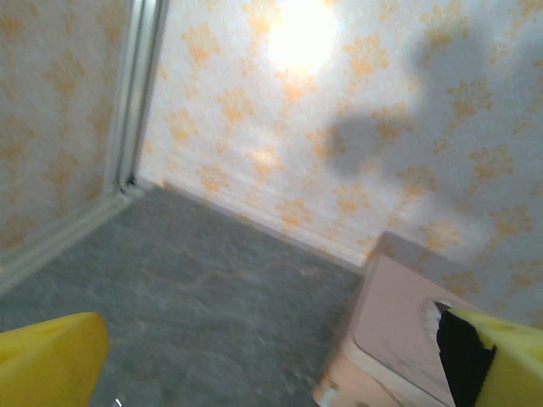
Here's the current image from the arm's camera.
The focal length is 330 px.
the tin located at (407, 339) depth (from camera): 30.2 cm
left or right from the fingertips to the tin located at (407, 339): right
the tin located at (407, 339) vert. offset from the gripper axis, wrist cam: 17.0 cm down
